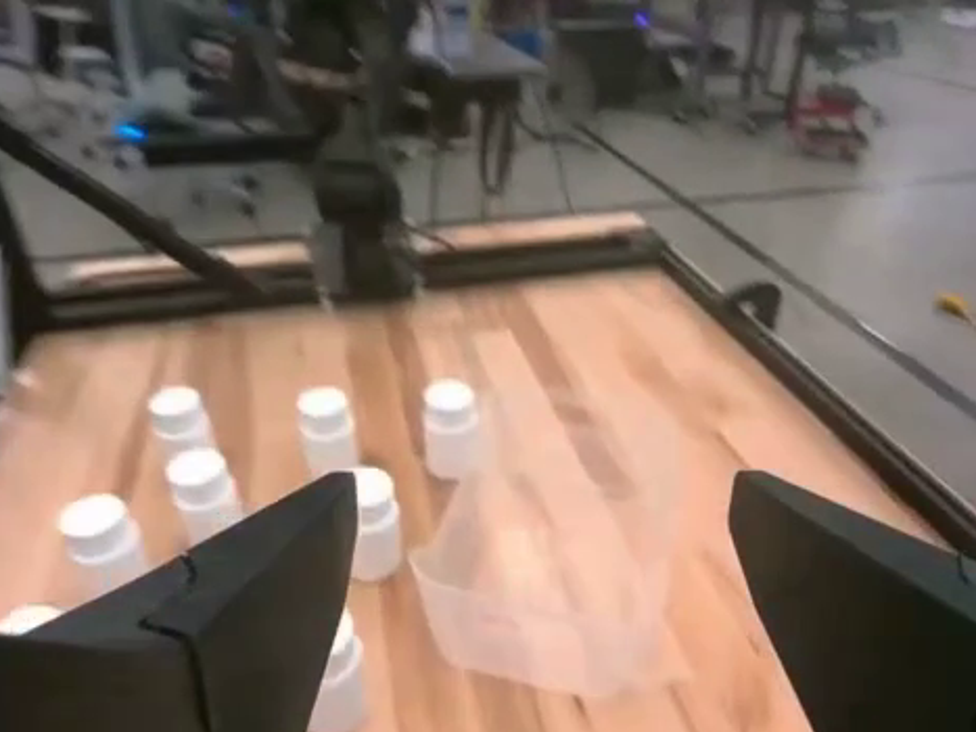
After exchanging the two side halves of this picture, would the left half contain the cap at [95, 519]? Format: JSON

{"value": "no"}

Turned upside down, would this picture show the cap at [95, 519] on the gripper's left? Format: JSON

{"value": "no"}

